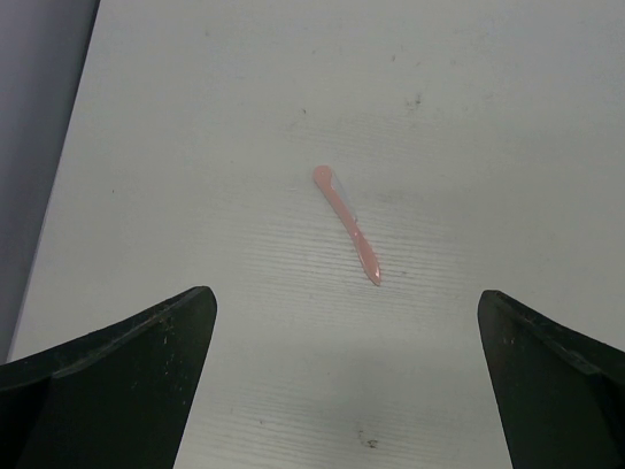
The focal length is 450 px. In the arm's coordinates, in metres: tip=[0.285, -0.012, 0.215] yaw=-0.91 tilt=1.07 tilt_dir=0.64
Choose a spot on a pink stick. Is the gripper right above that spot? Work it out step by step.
Pink stick: pixel (347, 225)
Going straight down, the gripper lands at: (350, 318)
Error right in the picture: about -0.003 m
Error up in the picture: about 0.073 m
Picture right, in the arm's axes = (cos(yaw), sin(yaw)) = (cos(-0.91), sin(-0.91)) = (0.614, -0.790)
Picture up, in the arm's axes = (-sin(yaw), cos(yaw)) = (0.790, 0.614)
Move = error right * picture right + error up * picture up = -0.003 * (0.614, -0.790) + 0.073 * (0.790, 0.614) = (0.056, 0.047) m
Goal = tip + move = (0.285, -0.012) + (0.056, 0.047) = (0.341, 0.035) m
Distance to move = sqrt(0.056^2 + 0.047^2) = 0.073 m
Lined up (within 0.02 m)? 0.073 >= 0.02, so no
